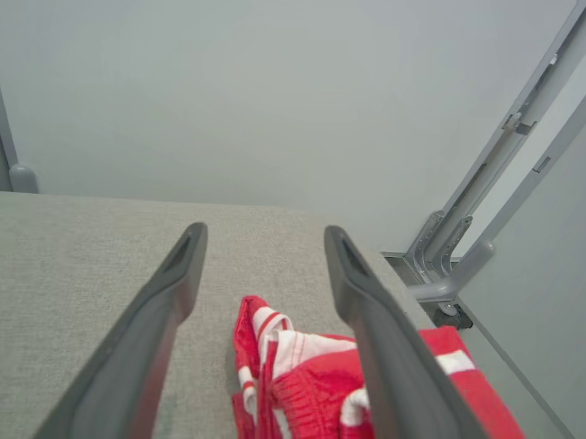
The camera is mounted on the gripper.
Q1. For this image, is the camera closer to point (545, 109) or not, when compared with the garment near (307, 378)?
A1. no

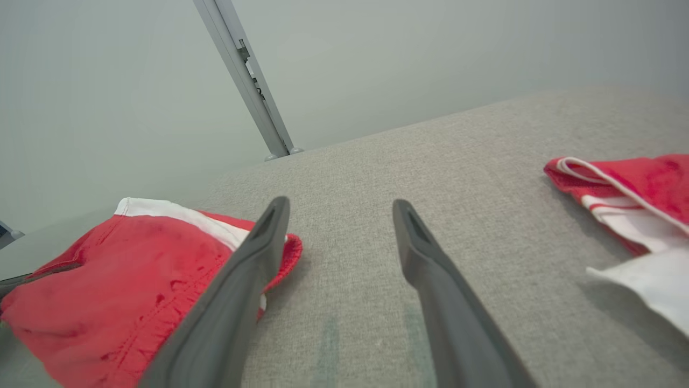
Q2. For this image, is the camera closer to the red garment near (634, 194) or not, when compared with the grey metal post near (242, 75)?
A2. yes

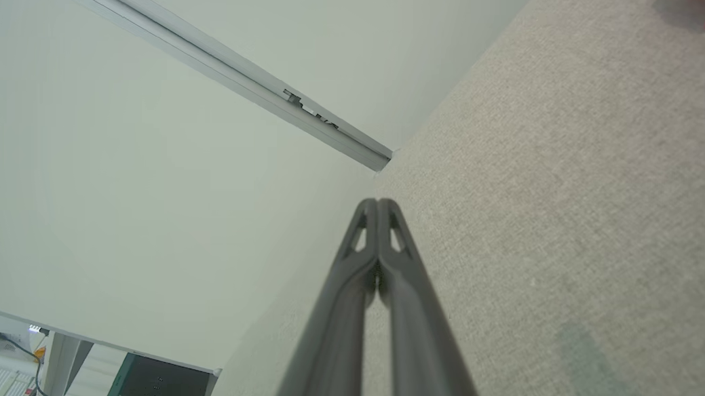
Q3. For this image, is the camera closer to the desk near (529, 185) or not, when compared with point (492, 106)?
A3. yes

